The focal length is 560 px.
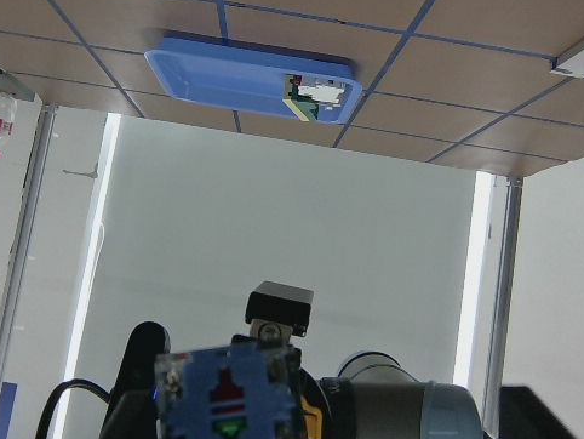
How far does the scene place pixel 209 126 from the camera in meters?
1.38

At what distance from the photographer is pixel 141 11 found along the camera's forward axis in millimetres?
746

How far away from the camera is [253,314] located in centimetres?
23.6

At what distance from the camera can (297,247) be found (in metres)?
2.47

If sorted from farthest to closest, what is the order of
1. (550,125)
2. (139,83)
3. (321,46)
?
(139,83) > (550,125) > (321,46)

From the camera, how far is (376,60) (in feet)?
2.63

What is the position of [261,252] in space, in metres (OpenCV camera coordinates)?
(-0.135, 0.145, 2.468)

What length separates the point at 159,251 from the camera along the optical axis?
2.47 metres

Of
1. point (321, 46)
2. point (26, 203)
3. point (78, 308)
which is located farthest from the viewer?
point (78, 308)

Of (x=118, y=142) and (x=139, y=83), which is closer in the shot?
(x=139, y=83)

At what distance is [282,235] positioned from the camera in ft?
8.11

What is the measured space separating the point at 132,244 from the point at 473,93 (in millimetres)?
1889

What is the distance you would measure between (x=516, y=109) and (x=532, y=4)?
365 mm

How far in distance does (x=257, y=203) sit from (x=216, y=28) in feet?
5.63

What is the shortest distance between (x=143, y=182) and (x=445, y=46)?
6.397ft

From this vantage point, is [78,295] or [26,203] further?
[78,295]

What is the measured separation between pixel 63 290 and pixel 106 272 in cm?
19.6

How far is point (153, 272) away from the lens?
8.076 ft

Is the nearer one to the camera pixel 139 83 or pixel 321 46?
pixel 321 46

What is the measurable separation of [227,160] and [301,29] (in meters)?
1.78

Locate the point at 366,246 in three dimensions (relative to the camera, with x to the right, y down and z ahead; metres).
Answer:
(0.325, 0.118, 2.473)

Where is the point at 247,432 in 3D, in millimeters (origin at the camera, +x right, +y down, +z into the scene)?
(-11, 52, 139)

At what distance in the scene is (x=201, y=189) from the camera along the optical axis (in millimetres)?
2477
